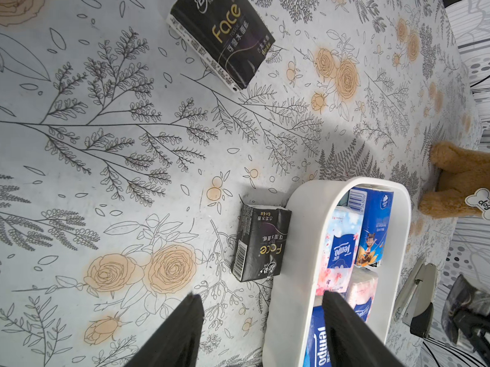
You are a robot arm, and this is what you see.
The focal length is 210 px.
To be in line with the black packet at (221, 27), the fingertips should slide 25 mm to the left.
The black packet at (221, 27) lies ahead of the gripper tips, along the gripper axis, by 106 mm.
